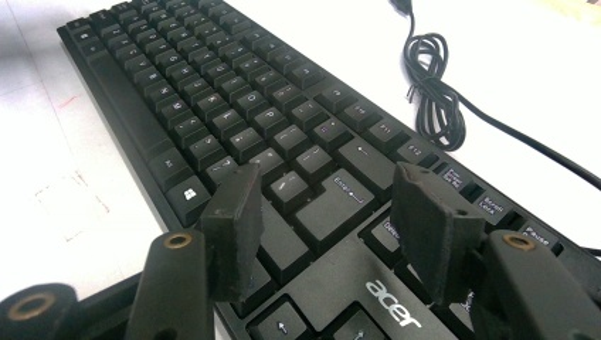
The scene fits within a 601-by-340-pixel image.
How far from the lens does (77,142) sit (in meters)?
0.193

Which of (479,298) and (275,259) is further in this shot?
(275,259)

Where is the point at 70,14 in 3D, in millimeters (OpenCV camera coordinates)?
(-222, -150, 295)

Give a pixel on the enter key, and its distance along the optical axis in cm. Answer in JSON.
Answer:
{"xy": [340, 193], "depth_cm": 13.9}

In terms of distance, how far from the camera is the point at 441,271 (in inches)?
2.92

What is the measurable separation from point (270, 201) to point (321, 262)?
0.038 m

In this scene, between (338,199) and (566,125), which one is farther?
(566,125)

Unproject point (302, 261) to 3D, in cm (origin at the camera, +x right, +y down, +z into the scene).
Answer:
(0.1, 3.7, 12.5)

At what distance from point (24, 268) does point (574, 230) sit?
264 mm

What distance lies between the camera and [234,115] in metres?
0.173

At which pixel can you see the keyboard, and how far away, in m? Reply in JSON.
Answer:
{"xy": [214, 92], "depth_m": 0.188}

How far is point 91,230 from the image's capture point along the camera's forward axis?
0.156 meters

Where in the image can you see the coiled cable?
(431, 92)

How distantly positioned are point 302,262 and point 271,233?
0.018m

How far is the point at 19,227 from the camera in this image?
0.158m

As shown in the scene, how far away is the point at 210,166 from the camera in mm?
152

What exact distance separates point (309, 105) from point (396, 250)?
0.092m

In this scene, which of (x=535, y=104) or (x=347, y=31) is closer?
(x=535, y=104)

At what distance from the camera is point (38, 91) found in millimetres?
226

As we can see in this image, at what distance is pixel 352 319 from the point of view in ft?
0.362
